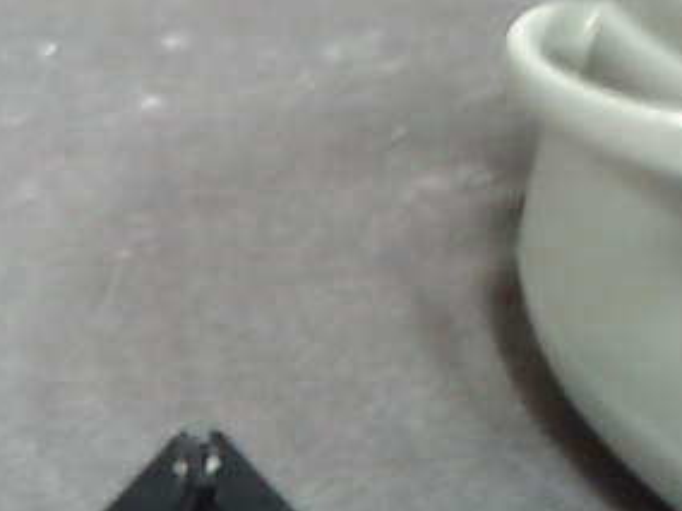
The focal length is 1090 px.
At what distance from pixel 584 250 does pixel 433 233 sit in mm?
128

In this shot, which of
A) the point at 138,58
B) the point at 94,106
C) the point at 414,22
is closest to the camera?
the point at 94,106

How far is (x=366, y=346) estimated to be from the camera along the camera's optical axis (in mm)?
345

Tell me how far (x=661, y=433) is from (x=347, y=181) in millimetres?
198

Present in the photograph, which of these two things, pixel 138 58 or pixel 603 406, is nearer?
pixel 603 406

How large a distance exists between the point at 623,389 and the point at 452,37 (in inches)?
12.87

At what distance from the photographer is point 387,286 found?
0.37 meters

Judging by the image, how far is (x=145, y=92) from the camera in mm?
498

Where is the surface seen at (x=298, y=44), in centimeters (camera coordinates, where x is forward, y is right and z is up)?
(55.3, -2.1, 10.7)

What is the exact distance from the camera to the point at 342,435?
1.017 feet

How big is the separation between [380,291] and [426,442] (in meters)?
0.07

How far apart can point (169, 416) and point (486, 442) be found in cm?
8.9

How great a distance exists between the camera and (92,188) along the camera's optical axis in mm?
420

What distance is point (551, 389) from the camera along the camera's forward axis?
0.33m

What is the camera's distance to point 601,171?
0.866ft

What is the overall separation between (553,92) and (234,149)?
24.5 centimetres

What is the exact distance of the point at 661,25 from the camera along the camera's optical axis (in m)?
0.24

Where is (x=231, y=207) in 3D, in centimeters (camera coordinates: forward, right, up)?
(41.3, -4.1, 1.8)

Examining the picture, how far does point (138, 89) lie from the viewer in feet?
1.63

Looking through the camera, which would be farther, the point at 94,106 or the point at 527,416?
the point at 94,106

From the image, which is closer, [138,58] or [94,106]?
[94,106]

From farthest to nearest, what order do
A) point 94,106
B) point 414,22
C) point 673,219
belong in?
1. point 414,22
2. point 94,106
3. point 673,219

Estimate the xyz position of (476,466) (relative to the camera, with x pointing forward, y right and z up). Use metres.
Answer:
(0.304, 0.036, -0.057)
